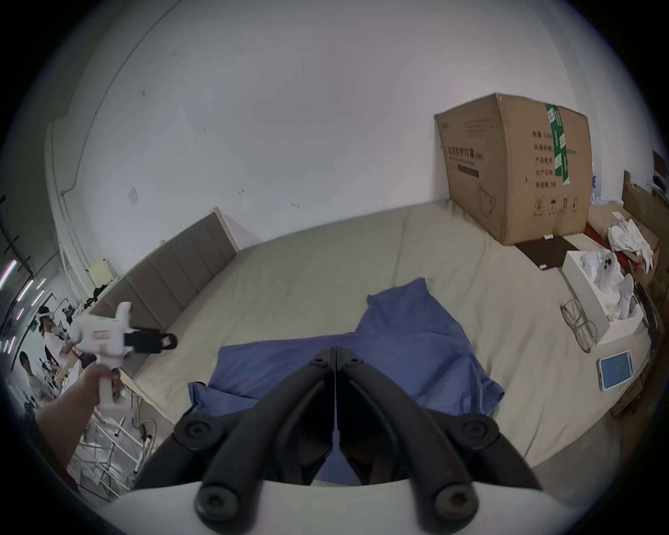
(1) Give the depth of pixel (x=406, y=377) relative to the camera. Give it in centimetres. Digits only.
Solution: 31.6
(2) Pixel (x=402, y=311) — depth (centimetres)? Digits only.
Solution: 45.0
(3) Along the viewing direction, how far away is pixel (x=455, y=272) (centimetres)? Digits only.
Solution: 49.8
